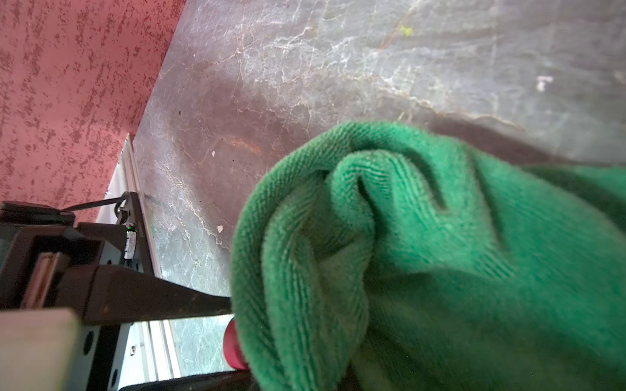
Point (194,21) vs point (572,50): is the first one farther from the camera? Write 1 for yes and 0 for no. 1
Point (392,87) vs point (336,169): is the first one farther from the camera? Write 1 for yes and 0 for no. 1
Point (95,64) vs point (52,268): is the first one farther from the camera? Write 1 for yes and 0 for no. 1
How far is point (320,87) from where the picture was taken? Round it. 16 cm
